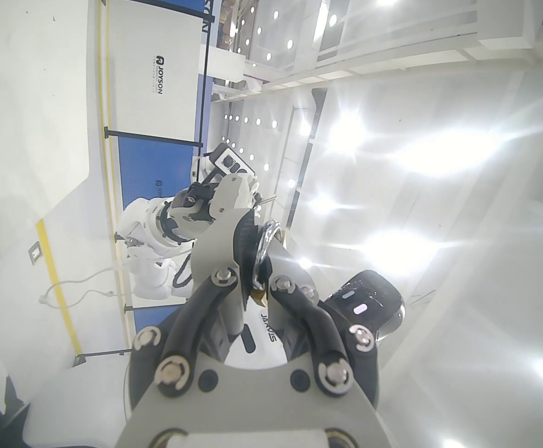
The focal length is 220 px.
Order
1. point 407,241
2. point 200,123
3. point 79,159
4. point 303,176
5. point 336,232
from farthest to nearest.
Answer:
point 303,176 → point 336,232 → point 407,241 → point 200,123 → point 79,159

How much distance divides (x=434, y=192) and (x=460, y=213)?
1.826 feet

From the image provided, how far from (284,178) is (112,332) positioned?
21.205ft

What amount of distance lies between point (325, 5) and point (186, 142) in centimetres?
526.5

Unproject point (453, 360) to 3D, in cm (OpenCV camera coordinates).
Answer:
(252.7, 188.8, 290.7)

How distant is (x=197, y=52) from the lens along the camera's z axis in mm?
2521

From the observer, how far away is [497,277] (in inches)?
101.26

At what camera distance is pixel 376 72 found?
186.01 inches

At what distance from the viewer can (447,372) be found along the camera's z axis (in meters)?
2.952

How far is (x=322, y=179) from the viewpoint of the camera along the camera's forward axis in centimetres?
622.8

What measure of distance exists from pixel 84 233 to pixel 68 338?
102.8 cm

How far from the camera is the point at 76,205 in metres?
1.952

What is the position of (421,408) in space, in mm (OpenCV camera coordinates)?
(2334, 2848, 3191)

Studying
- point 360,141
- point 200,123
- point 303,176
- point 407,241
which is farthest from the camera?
point 303,176

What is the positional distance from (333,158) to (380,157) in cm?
143.1

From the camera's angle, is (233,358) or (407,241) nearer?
(233,358)

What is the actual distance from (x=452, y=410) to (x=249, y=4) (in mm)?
9953

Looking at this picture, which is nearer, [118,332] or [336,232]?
[118,332]

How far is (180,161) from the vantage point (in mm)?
3055

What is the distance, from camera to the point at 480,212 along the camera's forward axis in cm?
295.5

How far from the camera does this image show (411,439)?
318.8 centimetres

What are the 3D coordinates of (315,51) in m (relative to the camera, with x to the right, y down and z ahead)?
(1.155, -4.539, 5.784)

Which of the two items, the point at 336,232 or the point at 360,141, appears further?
the point at 336,232
